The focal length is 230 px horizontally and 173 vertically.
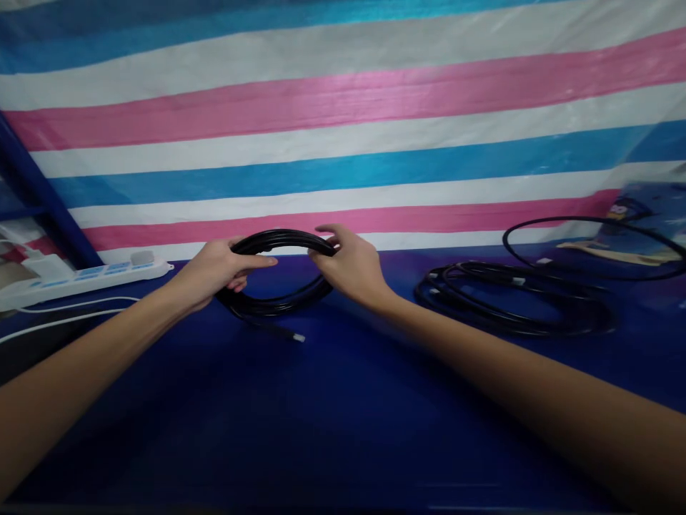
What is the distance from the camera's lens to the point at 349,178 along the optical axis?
1.430 ft

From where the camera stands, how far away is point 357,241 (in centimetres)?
24.7

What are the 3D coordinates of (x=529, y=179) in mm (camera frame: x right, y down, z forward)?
(308, -180, 482)

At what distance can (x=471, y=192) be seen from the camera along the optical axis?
477 millimetres

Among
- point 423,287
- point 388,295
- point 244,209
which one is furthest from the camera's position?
point 244,209

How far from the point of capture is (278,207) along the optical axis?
441mm

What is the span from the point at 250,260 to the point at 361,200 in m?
0.329

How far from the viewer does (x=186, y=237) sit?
16.98 inches

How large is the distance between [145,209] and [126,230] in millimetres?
86

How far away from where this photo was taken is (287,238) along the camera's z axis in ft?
0.746

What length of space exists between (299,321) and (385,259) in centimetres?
36.9

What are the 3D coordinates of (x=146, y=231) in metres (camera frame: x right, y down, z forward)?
(-0.419, -0.075, 0.400)

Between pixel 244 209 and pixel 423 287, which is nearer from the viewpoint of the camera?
pixel 423 287

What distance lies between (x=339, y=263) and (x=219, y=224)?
1.098ft

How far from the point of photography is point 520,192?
49.0cm

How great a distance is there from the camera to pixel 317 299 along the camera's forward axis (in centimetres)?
29.9

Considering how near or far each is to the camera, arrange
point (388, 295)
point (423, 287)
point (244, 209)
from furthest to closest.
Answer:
point (244, 209) > point (423, 287) > point (388, 295)

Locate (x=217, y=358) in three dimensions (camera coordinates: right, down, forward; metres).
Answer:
(-0.139, 0.152, 0.230)

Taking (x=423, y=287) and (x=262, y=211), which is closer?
(x=423, y=287)

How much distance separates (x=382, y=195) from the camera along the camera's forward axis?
0.466 metres

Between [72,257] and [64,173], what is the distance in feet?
0.704

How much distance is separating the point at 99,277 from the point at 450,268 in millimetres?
550
